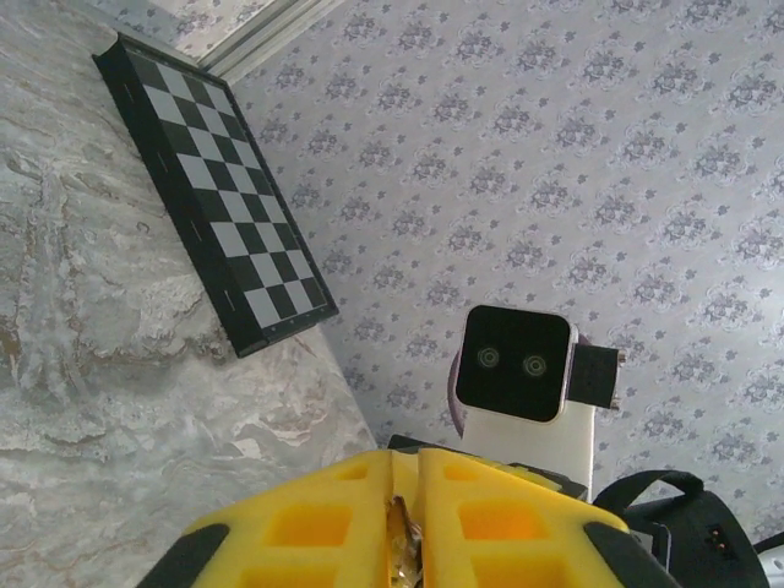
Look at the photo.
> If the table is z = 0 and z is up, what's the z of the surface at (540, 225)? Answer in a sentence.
Relative to the table, the height of the surface at (540, 225) is 12.8 inches.
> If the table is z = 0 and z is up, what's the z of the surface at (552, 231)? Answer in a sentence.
Measured up from the table, the surface at (552, 231) is at 13.3 inches.
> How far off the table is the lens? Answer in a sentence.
The camera is 12.8 inches above the table.
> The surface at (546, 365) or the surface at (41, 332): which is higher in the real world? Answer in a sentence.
Of the surface at (546, 365) and the surface at (41, 332), the surface at (546, 365) is higher.
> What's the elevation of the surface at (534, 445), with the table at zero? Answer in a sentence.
Relative to the table, the height of the surface at (534, 445) is 11.3 inches.
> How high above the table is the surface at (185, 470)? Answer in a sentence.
Measured up from the table, the surface at (185, 470) is at 0.0 inches.
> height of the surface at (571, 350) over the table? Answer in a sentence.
Relative to the table, the height of the surface at (571, 350) is 12.4 inches.
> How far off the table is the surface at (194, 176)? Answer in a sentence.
The surface at (194, 176) is 1.6 inches above the table.
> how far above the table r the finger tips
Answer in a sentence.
To bring its tips level with the table, the hand must descend 11.1 inches.
